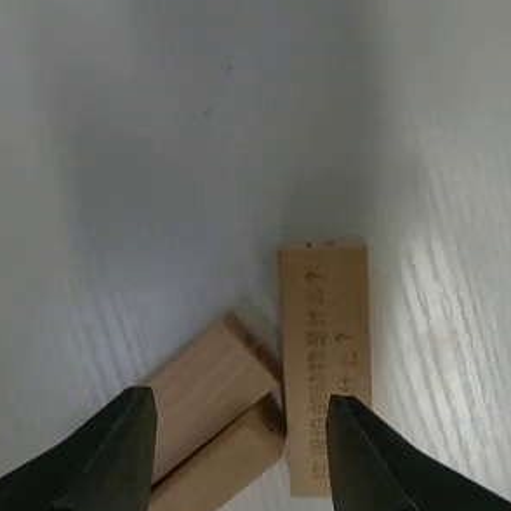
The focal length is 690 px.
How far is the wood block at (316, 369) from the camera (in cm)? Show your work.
Real span ≈ 2.4 cm
Opposite edges: (284, 371), (371, 367)
Span in the image = √((371 - 284)² + (371 - 367)²) = 87 px
Depth = focal length · real span / span in the image = 690 · 2.4 / 87 = 19.0 cm
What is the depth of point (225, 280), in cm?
20.2
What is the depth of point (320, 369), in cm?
19.1
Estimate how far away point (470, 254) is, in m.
0.191
